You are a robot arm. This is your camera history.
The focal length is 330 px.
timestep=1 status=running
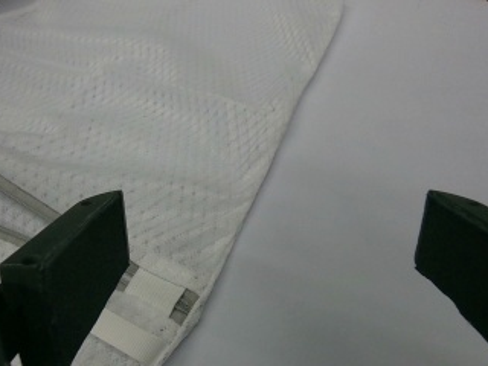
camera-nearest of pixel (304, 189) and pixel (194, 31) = pixel (304, 189)
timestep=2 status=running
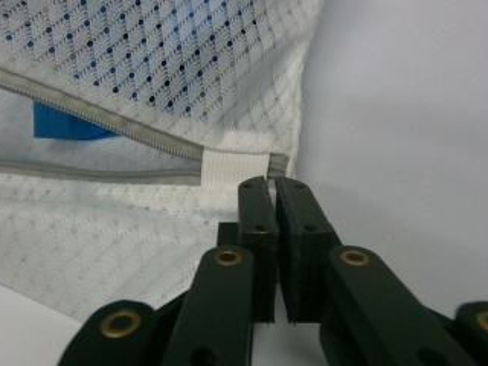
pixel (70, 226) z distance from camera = 12.4 centimeters
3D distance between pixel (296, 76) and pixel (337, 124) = 2.7 centimeters
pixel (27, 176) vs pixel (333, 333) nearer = pixel (333, 333)
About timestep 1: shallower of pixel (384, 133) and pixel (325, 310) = pixel (325, 310)
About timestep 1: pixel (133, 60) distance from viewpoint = 24.8 centimeters
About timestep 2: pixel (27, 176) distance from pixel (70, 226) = 3.6 centimeters
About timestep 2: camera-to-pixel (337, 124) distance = 13.3 centimeters
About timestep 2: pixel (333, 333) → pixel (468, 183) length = 7.9 centimeters
